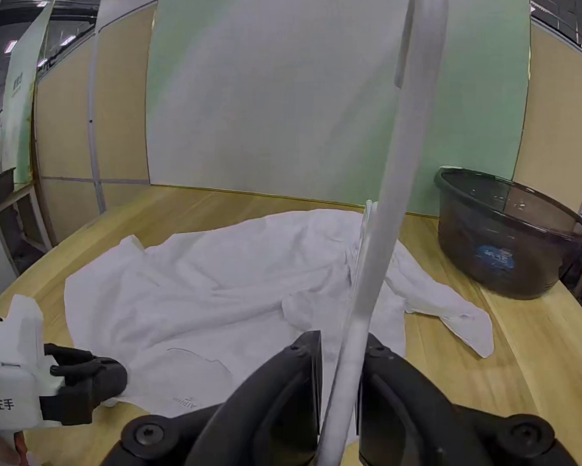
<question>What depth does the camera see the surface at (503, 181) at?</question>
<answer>roughly 18 inches</answer>
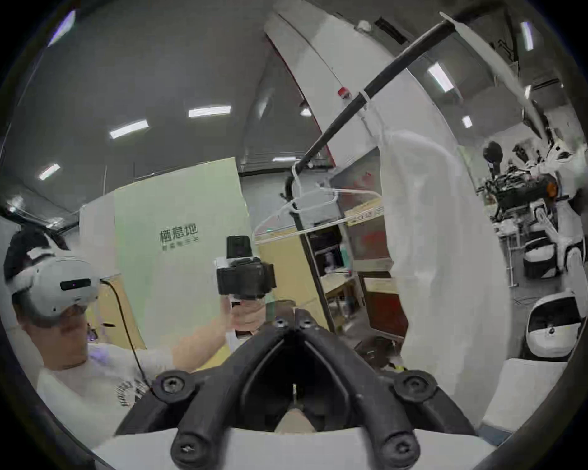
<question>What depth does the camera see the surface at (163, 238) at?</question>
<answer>roughly 43 inches</answer>
